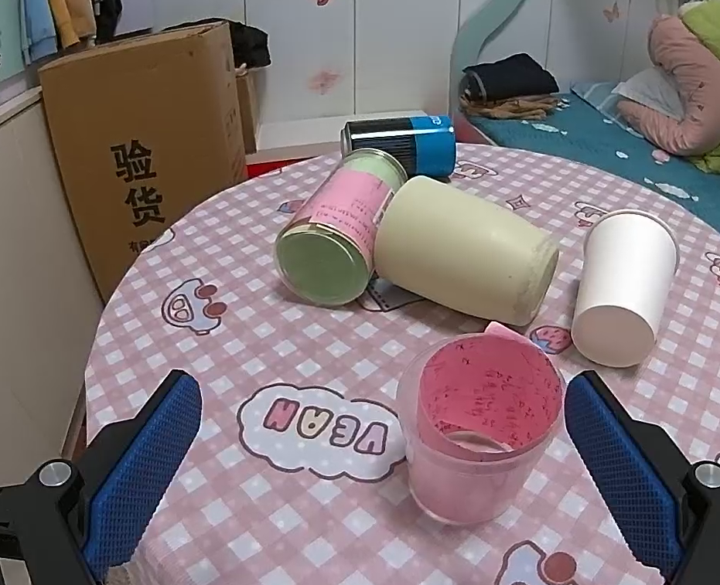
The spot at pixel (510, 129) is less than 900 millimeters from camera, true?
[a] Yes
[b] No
[b]
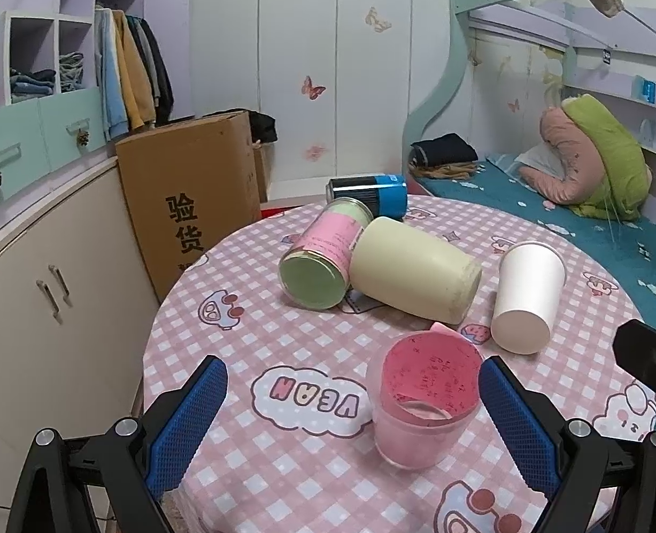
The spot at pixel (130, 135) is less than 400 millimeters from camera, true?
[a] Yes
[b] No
[b]
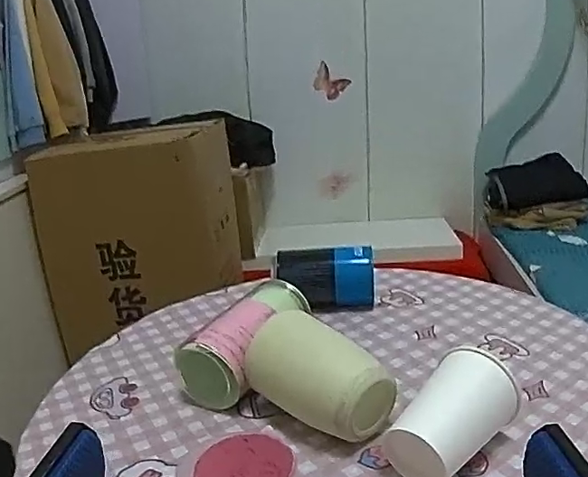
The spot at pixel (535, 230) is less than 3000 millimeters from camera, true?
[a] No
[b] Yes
[b]
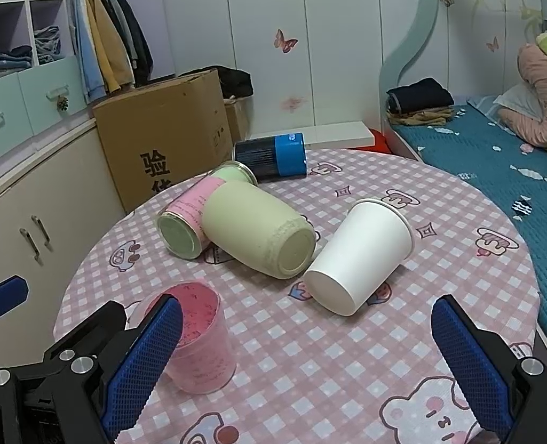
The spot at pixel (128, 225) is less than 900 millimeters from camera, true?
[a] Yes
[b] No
[a]
